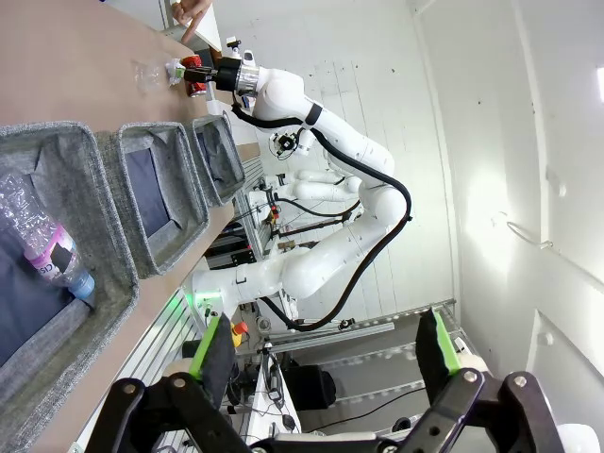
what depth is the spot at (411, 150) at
approximately 3.53 m
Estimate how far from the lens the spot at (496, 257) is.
approximately 2.78 m
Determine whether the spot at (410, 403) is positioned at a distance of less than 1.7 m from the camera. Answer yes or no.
no
